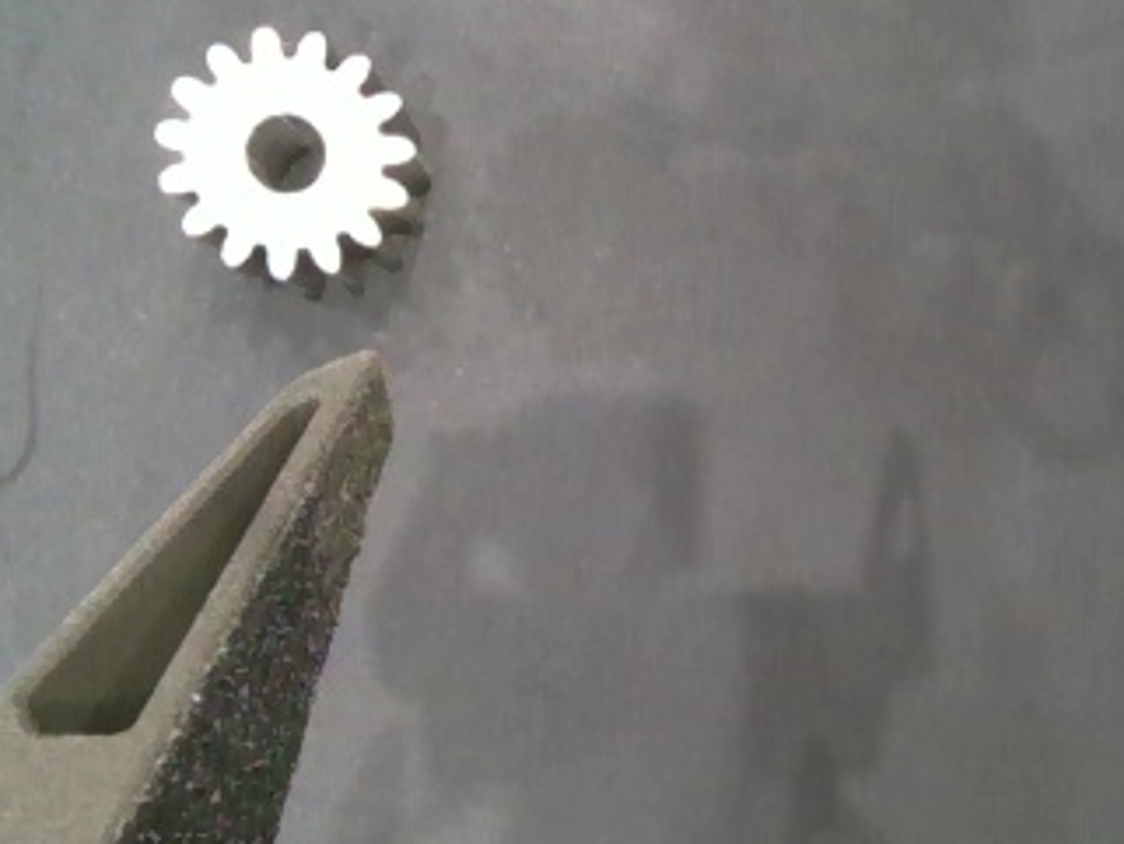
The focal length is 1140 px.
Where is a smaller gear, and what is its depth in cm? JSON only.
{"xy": [281, 141], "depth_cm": 23.5}
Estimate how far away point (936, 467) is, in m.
0.278
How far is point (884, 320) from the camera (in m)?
0.276
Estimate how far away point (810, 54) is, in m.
0.271
